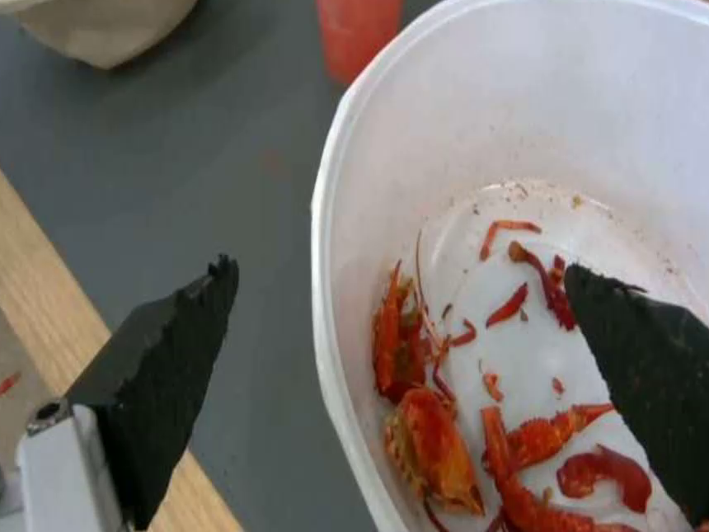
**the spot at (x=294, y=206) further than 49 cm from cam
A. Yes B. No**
B

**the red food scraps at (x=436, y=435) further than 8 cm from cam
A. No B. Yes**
B

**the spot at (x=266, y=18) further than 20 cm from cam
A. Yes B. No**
A

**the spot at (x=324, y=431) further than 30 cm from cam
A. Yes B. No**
B

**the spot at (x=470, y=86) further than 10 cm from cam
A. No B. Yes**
B

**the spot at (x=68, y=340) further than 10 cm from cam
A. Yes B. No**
A

